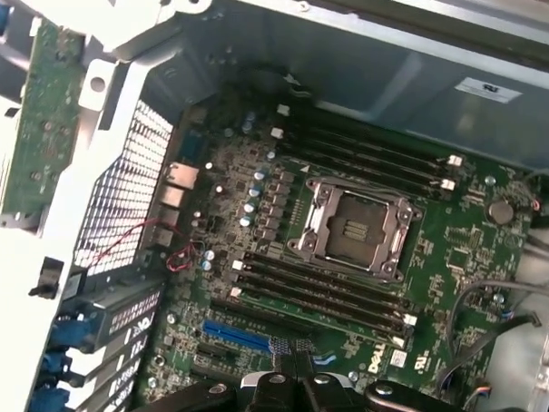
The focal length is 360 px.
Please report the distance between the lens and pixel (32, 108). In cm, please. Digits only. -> 26
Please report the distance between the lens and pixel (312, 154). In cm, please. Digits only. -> 31
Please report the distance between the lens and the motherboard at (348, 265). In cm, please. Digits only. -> 30
